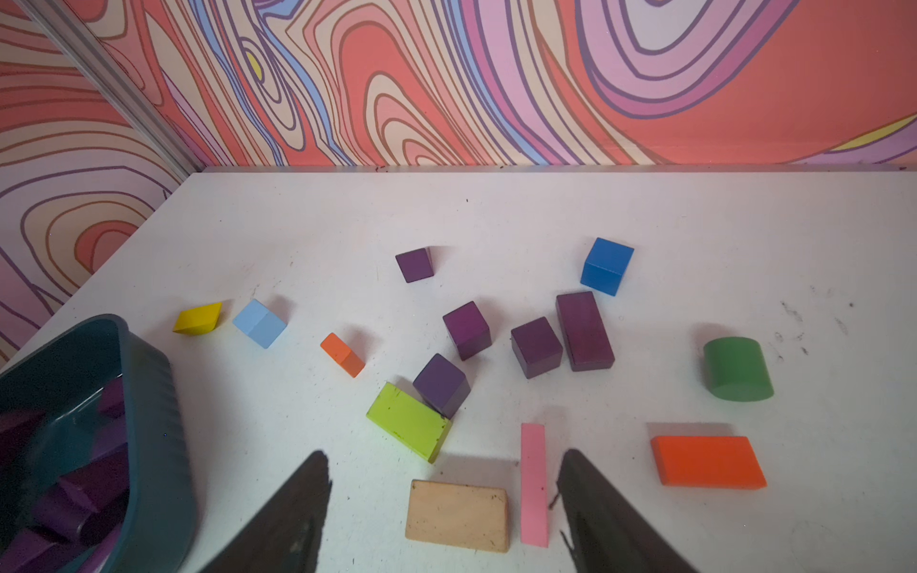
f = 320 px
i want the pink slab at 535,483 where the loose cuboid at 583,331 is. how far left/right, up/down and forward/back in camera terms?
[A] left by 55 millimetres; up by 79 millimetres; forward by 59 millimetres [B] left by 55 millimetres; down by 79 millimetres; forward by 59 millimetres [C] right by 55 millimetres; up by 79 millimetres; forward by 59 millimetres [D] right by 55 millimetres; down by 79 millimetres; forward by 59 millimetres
C
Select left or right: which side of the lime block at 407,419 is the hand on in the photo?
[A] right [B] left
A
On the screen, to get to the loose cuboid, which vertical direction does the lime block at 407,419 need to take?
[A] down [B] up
B
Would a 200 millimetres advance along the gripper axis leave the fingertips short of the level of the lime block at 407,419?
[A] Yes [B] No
B
